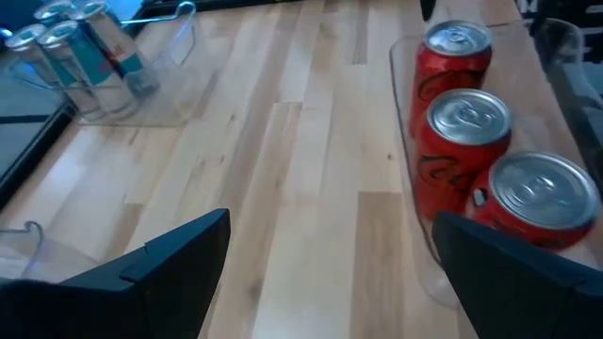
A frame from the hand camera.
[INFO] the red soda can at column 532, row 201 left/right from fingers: Right: 4.8 inches
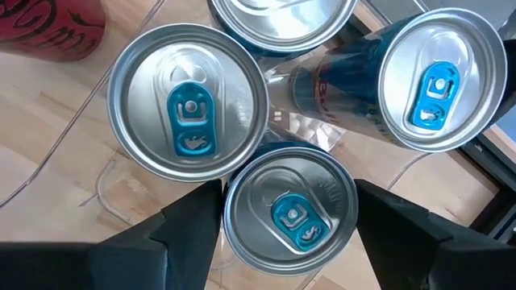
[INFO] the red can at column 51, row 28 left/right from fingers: Left: 5.0 inches
